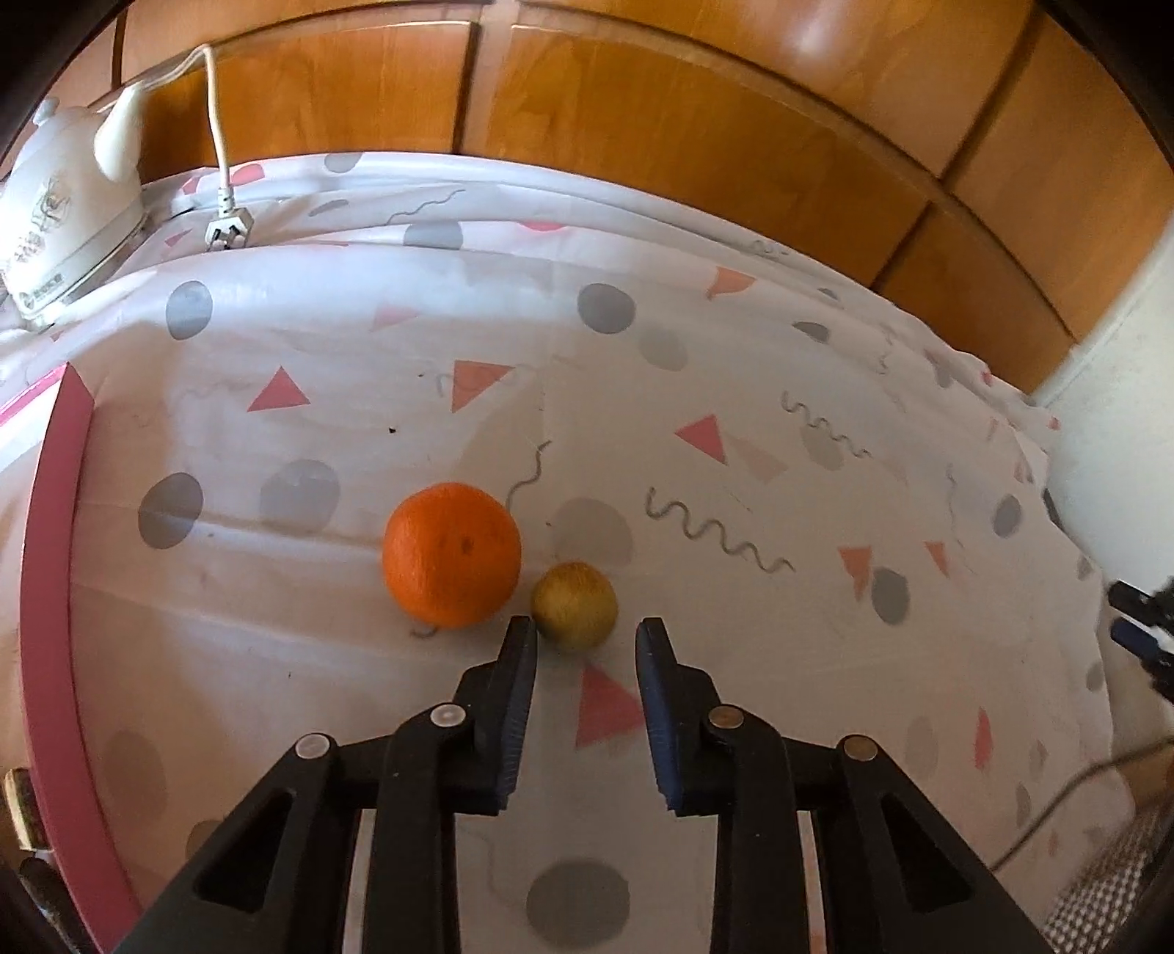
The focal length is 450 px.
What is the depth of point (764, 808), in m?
0.050
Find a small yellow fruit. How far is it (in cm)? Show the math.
Pixel: (572, 601)
Edges: (540, 580), (609, 632)
Span in the image = sqrt((609 - 540)^2 + (632 - 580)^2) = 86 px
True span ≈ 2.5 cm
Depth = focal length * true span / span in the image = 450 * 2.5 / 86 = 13.1 cm
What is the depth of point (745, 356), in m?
0.231
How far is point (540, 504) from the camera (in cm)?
15.7
